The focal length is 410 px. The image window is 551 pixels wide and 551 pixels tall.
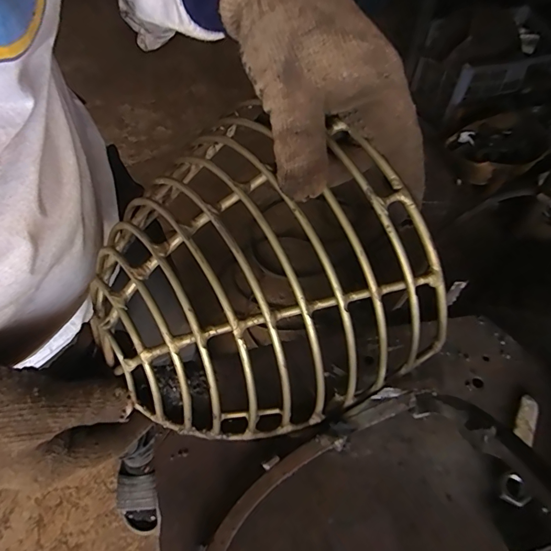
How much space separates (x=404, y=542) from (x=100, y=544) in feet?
3.15

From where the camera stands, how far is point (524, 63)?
1425 mm

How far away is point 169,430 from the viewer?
27.6cm

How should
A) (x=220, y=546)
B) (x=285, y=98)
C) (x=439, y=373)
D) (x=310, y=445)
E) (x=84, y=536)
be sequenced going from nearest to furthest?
(x=285, y=98)
(x=220, y=546)
(x=310, y=445)
(x=439, y=373)
(x=84, y=536)

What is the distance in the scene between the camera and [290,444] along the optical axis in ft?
0.89

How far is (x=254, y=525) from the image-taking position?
0.813ft

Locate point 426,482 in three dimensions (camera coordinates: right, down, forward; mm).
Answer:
(98, 134, 262)

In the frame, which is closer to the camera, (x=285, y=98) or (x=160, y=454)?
(x=285, y=98)

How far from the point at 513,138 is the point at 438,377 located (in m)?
1.28

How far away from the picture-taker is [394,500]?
0.849 feet

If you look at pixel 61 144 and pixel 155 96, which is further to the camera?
pixel 155 96

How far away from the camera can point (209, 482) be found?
261 millimetres

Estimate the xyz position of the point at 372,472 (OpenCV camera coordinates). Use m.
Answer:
(0.063, 0.129, 0.266)

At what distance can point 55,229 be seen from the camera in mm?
266

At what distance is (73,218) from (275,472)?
21.4cm

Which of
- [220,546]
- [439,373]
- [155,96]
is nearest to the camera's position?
[220,546]

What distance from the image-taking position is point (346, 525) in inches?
9.90

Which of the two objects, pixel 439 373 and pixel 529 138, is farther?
pixel 529 138

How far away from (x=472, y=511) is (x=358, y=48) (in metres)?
0.28

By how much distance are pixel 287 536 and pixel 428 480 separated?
3.81 inches

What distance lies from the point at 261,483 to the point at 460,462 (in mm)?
131

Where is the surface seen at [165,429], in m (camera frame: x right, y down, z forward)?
(-0.075, 0.105, 0.276)

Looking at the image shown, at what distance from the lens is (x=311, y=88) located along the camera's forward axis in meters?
0.21
